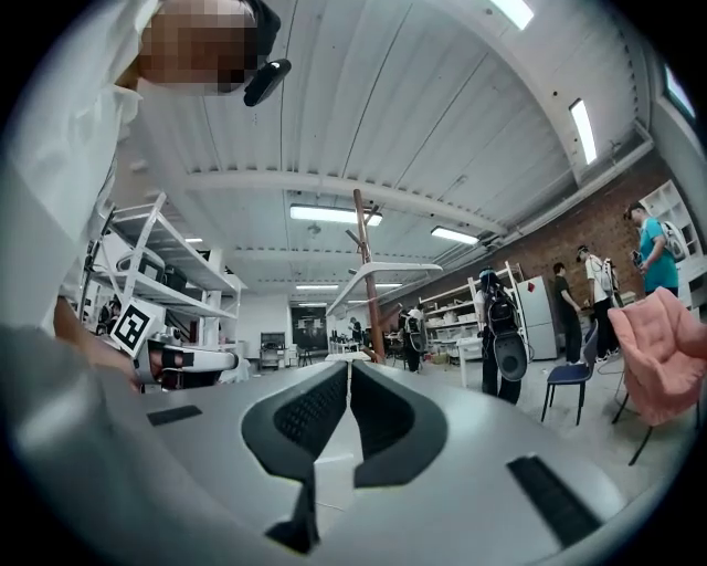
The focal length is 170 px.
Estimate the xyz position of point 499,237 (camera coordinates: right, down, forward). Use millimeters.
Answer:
(3300, -959, 2984)

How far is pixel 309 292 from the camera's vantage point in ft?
17.503

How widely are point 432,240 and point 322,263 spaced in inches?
107.18

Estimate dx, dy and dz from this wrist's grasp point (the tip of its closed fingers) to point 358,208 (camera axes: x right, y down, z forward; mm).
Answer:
(28, -358, 573)

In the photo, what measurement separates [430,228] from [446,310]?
234.6 cm

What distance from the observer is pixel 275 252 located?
3423mm

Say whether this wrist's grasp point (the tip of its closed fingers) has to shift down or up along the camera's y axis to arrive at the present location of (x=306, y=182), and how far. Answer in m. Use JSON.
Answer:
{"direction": "up", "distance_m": 1.180}

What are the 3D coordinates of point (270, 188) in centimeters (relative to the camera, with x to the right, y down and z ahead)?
(-99.9, -109.3, 173.2)

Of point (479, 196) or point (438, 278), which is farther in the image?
point (438, 278)

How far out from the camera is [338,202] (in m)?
2.303

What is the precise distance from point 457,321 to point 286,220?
4.530m

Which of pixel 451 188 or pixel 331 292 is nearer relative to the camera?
pixel 451 188

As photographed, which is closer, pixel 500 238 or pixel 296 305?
pixel 500 238

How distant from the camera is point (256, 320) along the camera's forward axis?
523.7 cm

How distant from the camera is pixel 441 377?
277.3 cm

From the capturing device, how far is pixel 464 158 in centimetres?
156.9

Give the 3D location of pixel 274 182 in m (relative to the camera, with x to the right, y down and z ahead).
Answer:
(-0.905, -1.110, 1.652)

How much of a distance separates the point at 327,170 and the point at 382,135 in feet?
2.455

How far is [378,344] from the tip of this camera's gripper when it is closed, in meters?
0.443

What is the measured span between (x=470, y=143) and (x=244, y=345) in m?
7.351

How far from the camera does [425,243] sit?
3.709m

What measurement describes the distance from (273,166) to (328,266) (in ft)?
9.638

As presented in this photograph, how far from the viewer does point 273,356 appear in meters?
5.221

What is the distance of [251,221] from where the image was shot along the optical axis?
8.039 ft

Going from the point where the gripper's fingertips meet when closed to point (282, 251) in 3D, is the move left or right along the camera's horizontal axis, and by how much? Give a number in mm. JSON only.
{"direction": "left", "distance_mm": 1556}

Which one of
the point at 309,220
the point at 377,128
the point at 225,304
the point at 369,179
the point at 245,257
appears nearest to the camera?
the point at 377,128

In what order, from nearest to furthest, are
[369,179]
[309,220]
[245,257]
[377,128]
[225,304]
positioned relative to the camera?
[377,128], [369,179], [309,220], [245,257], [225,304]
